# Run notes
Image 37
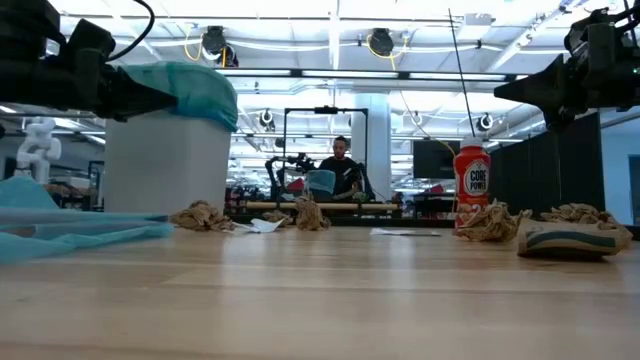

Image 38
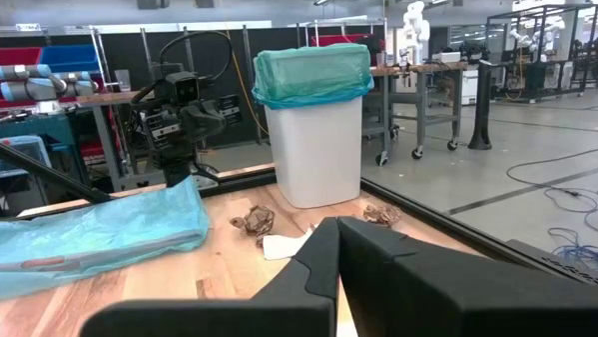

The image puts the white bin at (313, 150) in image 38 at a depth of 1.9 feet.
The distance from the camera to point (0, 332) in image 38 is 1.2 feet.
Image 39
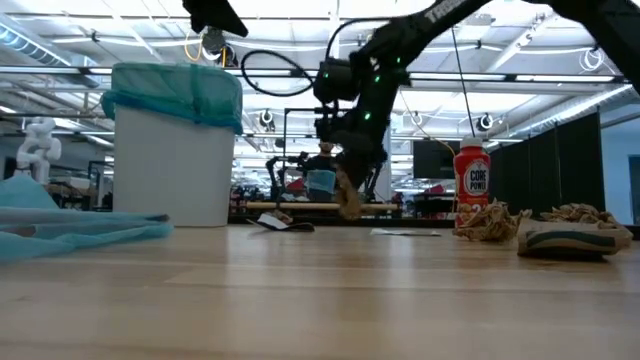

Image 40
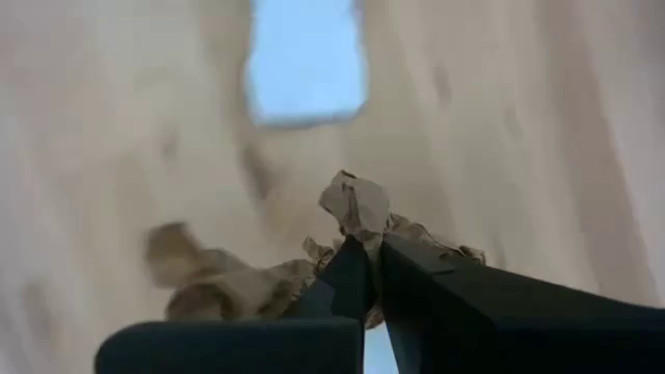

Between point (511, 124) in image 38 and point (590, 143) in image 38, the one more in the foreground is point (590, 143) in image 38.
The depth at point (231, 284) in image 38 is 1.4 feet.
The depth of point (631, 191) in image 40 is 0.6 feet.
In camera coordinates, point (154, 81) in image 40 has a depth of 0.5 feet.
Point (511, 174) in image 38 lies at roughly 9.2 feet from the camera.
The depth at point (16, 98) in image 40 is 0.5 feet.
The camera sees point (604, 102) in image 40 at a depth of 0.5 feet.
